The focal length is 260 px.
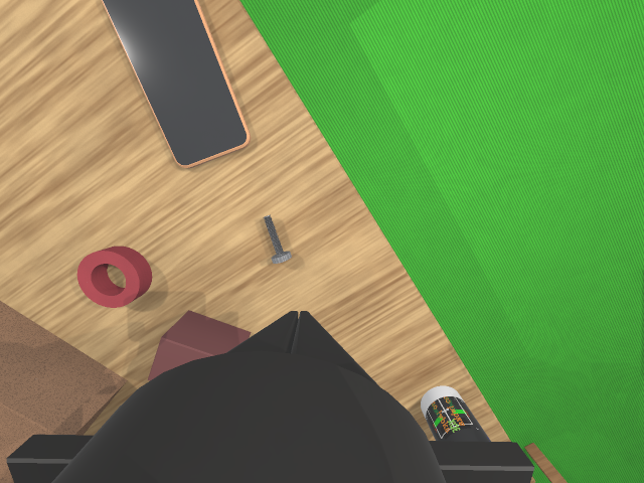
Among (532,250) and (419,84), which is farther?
(532,250)

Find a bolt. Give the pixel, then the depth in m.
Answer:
[277,243], 0.242 m

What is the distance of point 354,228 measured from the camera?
253 millimetres

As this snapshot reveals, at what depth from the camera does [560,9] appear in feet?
2.513

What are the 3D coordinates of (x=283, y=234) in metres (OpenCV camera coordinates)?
(-0.038, -0.006, 0.253)

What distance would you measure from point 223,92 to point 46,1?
156mm

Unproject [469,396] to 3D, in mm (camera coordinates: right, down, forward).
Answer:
(172, 182, 298)

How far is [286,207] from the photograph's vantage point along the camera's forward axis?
9.72 inches

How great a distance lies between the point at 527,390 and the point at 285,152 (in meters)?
1.401

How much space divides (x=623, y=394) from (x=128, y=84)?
184.3 cm

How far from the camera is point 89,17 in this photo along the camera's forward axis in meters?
0.210

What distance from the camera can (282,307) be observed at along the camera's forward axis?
0.269 meters

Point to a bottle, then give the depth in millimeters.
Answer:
[450,417], 257 millimeters

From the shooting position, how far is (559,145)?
0.850 meters

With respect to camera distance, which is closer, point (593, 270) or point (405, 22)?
point (405, 22)

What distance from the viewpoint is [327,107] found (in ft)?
2.665

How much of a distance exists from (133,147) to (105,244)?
9.9cm

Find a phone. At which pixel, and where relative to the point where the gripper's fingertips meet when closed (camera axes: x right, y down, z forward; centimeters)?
(181,76), offset (-10.7, -17.3, 9.5)

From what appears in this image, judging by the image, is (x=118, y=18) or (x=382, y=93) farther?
(x=382, y=93)

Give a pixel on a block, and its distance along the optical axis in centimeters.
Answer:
(194,341), 23.0 centimeters

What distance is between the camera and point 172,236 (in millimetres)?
251
